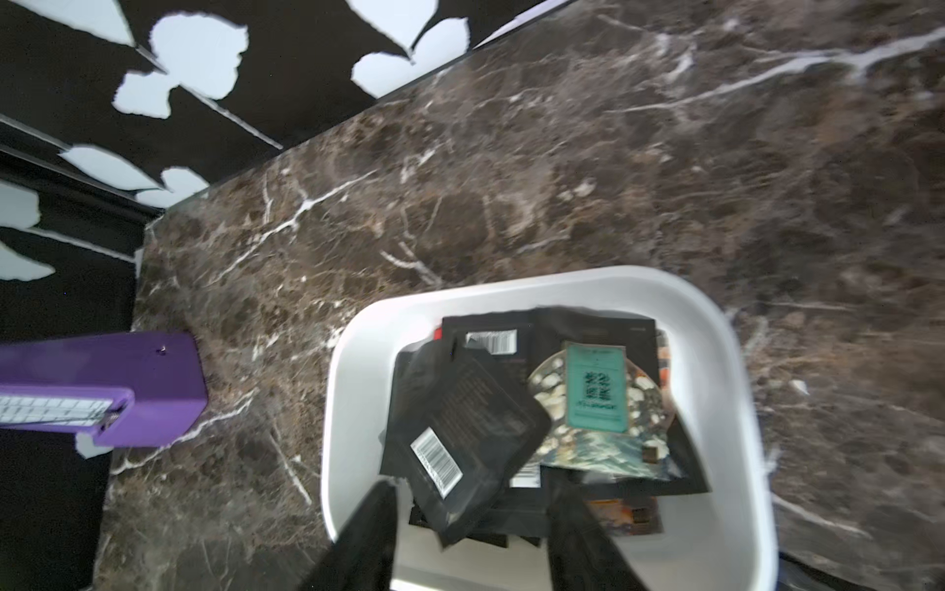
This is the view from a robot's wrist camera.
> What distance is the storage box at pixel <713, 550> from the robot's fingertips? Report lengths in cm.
Roughly 16 cm.
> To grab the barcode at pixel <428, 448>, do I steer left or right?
The answer is left.
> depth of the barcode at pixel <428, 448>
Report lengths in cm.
Estimated at 21 cm.
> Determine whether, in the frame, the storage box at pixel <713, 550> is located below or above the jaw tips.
In the frame, the storage box at pixel <713, 550> is below the jaw tips.
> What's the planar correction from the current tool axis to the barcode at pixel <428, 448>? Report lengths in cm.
To line the gripper up with the barcode at pixel <428, 448> in its own frame, it should move 3 cm to the left and 8 cm down.
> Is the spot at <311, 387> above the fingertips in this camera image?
Yes.
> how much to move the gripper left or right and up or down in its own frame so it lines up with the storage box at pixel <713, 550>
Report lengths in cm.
Go 12 cm to the right and 9 cm down.
